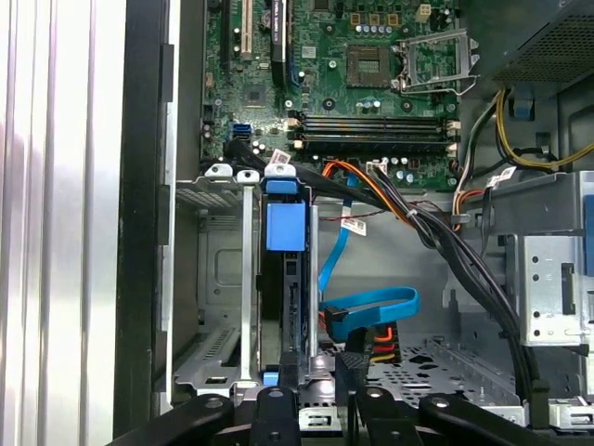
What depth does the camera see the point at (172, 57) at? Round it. ~0.20 m
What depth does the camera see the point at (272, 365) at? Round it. ~0.20 m
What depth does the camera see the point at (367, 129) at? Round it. ~0.34 m
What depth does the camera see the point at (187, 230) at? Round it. ~0.31 m
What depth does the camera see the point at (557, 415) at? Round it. ~0.20 m
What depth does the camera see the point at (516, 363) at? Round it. ~0.22 m
